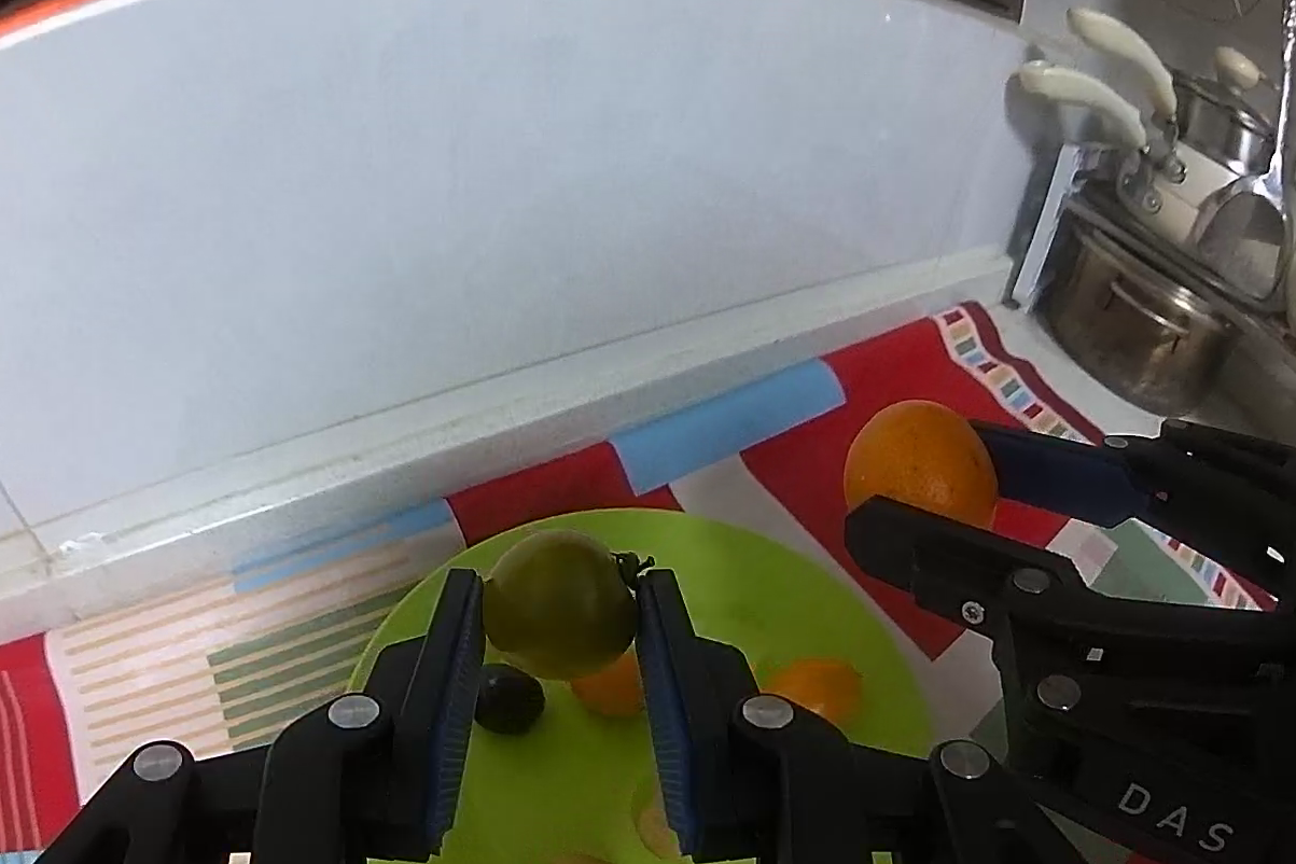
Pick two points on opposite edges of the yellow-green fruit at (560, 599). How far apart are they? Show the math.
True span: about 2.7 cm
Edges: (557, 679), (563, 530)
Apparent span = sqrt((563 - 557)^2 + (679 - 530)^2) = 149 px
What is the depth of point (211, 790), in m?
0.06
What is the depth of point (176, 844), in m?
0.05
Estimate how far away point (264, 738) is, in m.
0.22
